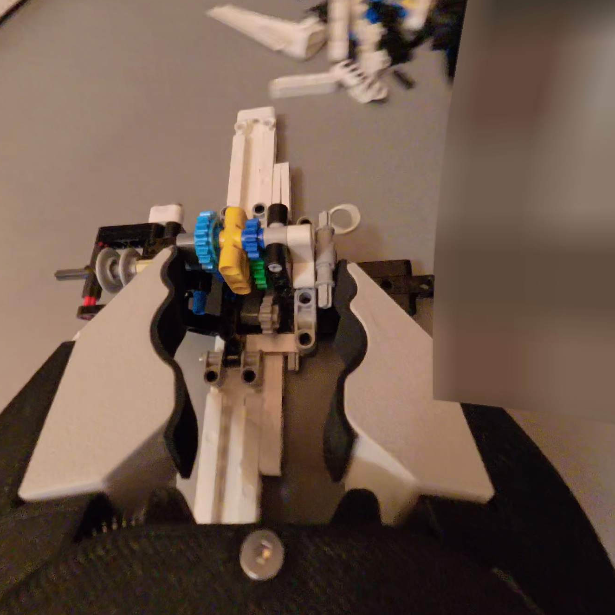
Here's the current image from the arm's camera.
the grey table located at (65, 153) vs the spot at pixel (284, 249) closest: the spot at pixel (284, 249)
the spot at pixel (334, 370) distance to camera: 6.7 in
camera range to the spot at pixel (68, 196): 7.8 in
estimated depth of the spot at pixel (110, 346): 3.4 in
